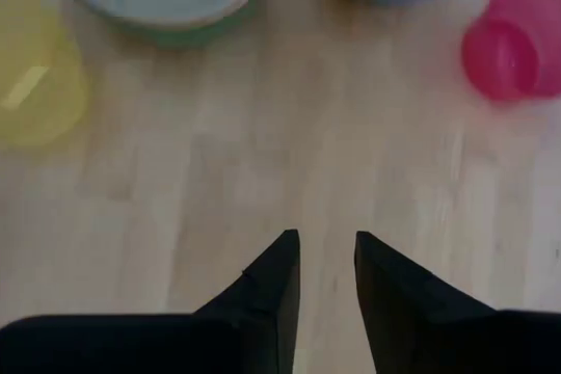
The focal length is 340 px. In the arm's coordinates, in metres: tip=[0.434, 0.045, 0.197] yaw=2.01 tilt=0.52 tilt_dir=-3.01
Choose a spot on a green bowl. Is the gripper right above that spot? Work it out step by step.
Green bowl: at (166, 36)
Going straight down, the gripper lands at: (266, 238)
Gap right in the image: about -0.083 m
Gap up in the image: about 0.147 m
Image right, in the arm's axes = (cos(yaw), sin(yaw)) = (cos(2.01), sin(2.01)) = (-0.425, 0.905)
Image up, in the arm's axes = (-sin(yaw), cos(yaw)) = (-0.905, -0.425)
Move = gap right * image right + gap up * image up = -0.083 * (-0.425, 0.905) + 0.147 * (-0.905, -0.425) = (-0.098, -0.138) m
Target = tip + move = (0.434, 0.045) + (-0.098, -0.138) = (0.336, -0.093) m
Length of the move = sqrt((-0.098)^2 + (-0.138)^2) = 0.169 m
Lined up (within 0.02 m)? 0.169 >= 0.02, so no
